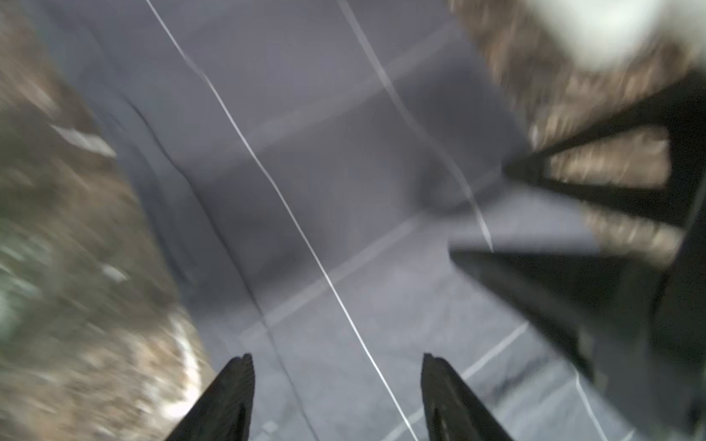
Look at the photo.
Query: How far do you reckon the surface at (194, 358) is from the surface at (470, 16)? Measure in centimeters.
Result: 27.1 centimeters.
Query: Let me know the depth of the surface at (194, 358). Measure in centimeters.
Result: 15.6 centimeters.
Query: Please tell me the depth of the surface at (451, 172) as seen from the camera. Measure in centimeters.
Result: 18.5 centimeters.
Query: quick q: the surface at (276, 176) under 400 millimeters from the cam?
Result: Yep.
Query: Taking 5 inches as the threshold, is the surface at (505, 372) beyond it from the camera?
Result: Yep.
